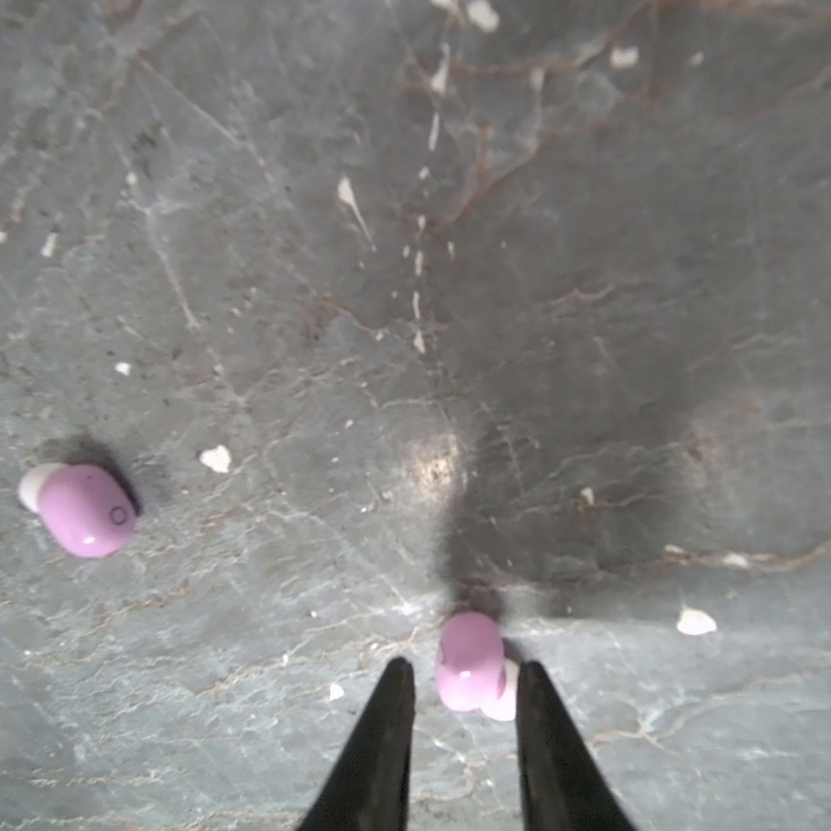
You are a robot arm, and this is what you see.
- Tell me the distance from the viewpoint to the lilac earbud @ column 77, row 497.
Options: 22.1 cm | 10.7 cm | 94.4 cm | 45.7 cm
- 10.7 cm
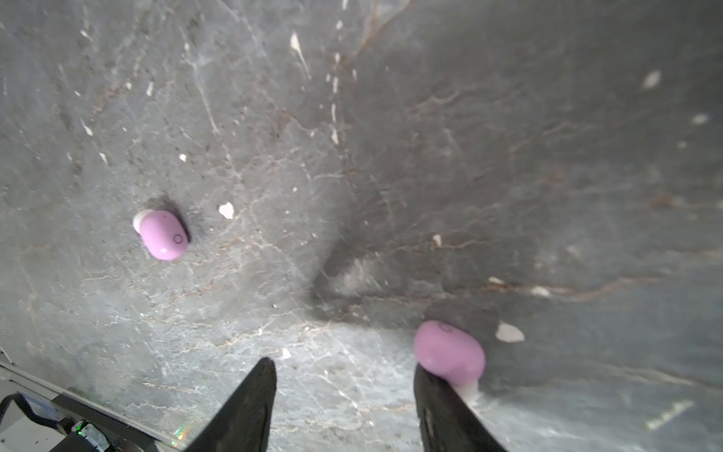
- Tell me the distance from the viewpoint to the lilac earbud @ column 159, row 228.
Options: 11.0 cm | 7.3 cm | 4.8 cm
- 11.0 cm
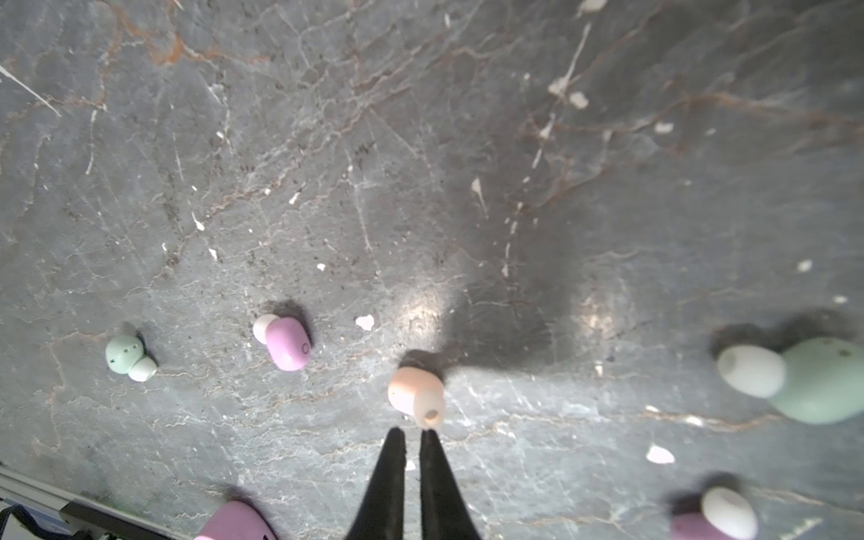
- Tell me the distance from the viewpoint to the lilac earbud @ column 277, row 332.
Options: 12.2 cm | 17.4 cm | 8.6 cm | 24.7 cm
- 12.2 cm
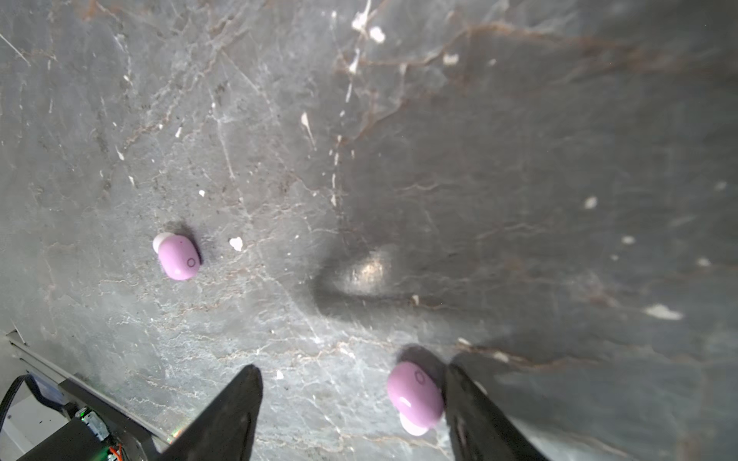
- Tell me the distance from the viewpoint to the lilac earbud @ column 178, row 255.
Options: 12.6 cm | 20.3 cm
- 12.6 cm
